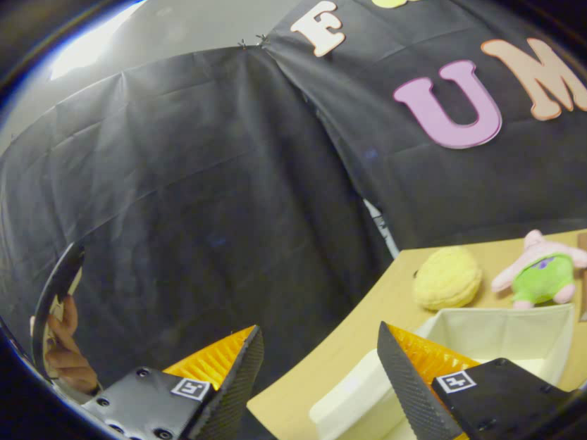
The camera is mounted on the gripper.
Prompt: The spot at x=124, y=254 closer than 200 mm to the lens?
Response: No

Prompt: In terms of distance to the camera, which is greater: the spot at x=424, y=366 or the spot at x=386, y=90?
Response: spot at x=386, y=90

Prompt: What distance separates the spot at x=293, y=237 from the camera, in mm? Digits only.
Response: 677

Prompt: Please report how much more distance separates the camera from the spot at x=421, y=179 than from the spot at x=134, y=311. [mm] Digits only.
Response: 264

Prompt: camera to the spot at x=306, y=234 distance pls
[mm] Digits only.
Response: 698

Prompt: Can you estimate how far the spot at x=421, y=179 is from the spot at x=124, y=254, in mm? Digits only.
Response: 929

